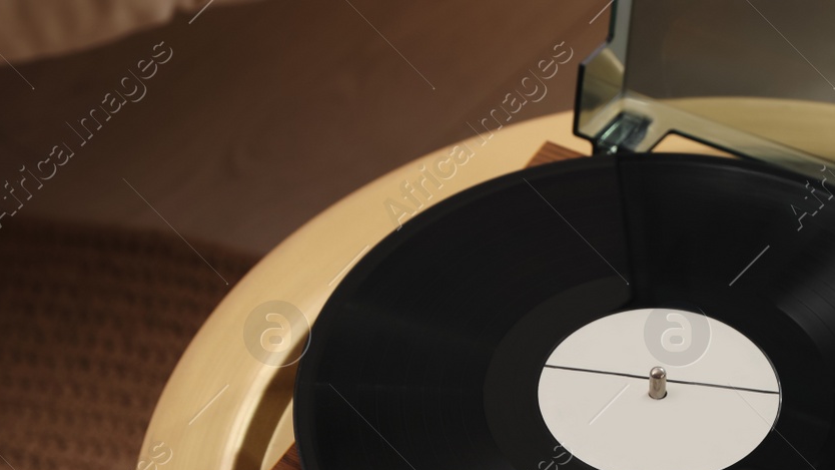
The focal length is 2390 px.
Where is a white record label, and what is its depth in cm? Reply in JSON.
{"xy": [670, 424], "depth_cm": 100.2}
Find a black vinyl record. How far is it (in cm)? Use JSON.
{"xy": [642, 468], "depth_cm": 98.7}
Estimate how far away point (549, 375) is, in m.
1.022
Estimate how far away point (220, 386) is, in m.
1.145
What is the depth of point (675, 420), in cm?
100.4
